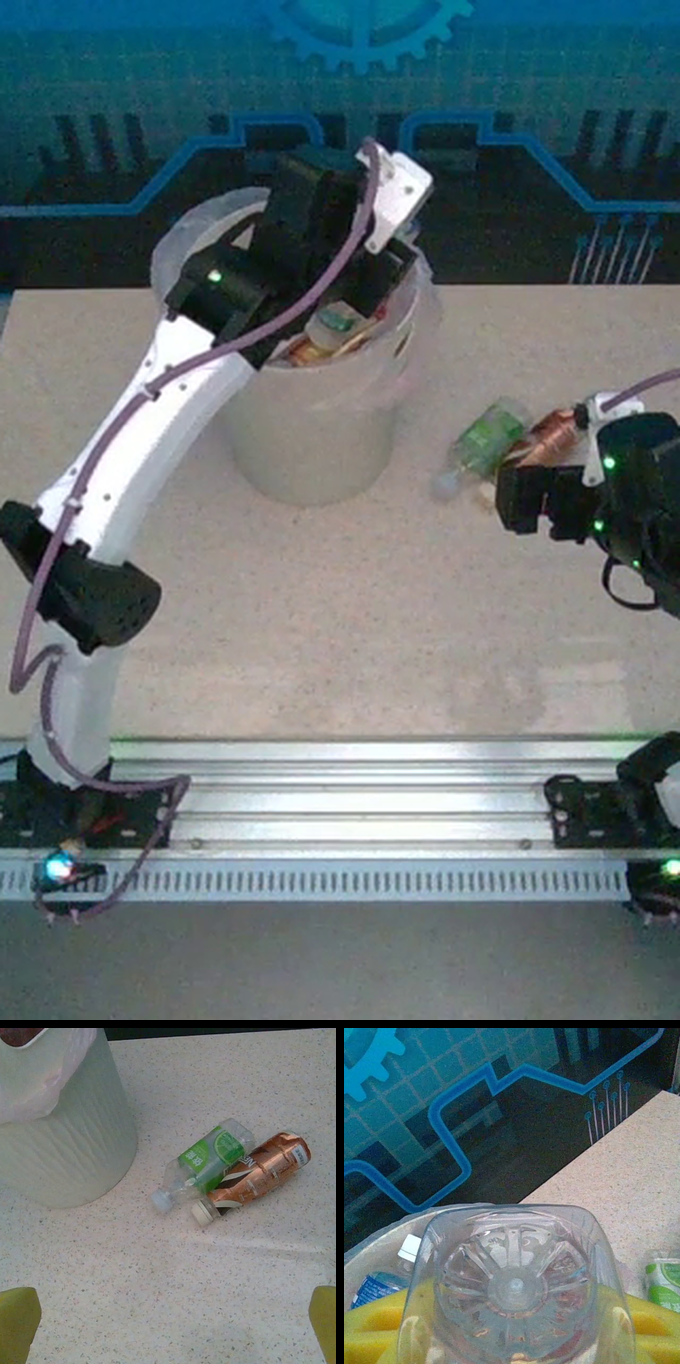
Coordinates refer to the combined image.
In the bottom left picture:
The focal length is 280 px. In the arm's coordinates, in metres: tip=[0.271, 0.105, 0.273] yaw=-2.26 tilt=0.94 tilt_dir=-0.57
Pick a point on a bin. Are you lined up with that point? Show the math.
Bin: pixel (49, 1147)
Where the gripper would land if lowered straight down: (210, 1327)
Error right in the image ≈ -0.151 m
Error up in the image ≈ 0.171 m
Image right, in the arm's axes = (cos(yaw), sin(yaw)) = (cos(-2.26), sin(-2.26)) = (-0.636, -0.772)
Image up, in the arm's axes = (-sin(yaw), cos(yaw)) = (0.772, -0.636)
Move = error right * image right + error up * image up = -0.151 * (-0.636, -0.772) + 0.171 * (0.772, -0.636) = (0.228, 0.008) m
Goal = tip + move = (0.271, 0.105) + (0.228, 0.008) = (0.499, 0.113) m
Length of the move = sqrt(0.228^2 + 0.008^2) = 0.228 m
Lined up (within 0.02 m)? 0.228 >= 0.02, so no
